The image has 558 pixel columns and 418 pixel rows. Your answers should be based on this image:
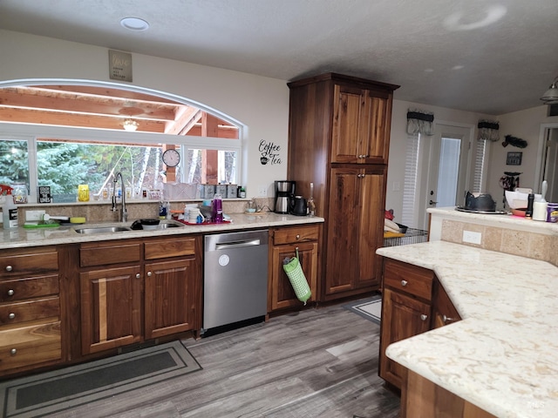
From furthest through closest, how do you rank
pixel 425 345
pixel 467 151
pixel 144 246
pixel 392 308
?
pixel 467 151 > pixel 144 246 > pixel 392 308 > pixel 425 345

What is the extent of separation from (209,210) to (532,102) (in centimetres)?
500

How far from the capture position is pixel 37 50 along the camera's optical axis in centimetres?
275

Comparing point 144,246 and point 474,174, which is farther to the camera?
point 474,174

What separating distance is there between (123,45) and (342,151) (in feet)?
6.89

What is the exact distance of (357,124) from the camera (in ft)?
12.1

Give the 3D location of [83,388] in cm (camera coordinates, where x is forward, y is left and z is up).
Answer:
(231, 121, -112)

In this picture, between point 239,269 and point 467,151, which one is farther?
point 467,151

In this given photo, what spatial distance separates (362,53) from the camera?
3322 millimetres

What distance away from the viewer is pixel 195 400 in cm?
223

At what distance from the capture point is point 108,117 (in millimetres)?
3193

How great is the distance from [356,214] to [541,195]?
179 cm

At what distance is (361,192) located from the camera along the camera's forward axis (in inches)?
151

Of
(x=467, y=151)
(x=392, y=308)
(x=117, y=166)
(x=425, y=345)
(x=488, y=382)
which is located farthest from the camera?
(x=467, y=151)

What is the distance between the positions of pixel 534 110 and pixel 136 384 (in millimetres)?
6311

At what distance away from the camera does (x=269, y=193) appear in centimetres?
400

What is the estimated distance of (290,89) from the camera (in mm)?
3961

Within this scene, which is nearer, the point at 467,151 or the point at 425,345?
the point at 425,345

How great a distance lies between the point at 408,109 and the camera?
507 centimetres

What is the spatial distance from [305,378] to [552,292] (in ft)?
5.06

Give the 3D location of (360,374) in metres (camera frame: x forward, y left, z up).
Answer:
(2.54, -0.55, -1.13)

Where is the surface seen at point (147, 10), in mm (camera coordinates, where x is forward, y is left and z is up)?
(2420, 850, 1291)

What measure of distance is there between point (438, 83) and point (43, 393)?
15.4 feet
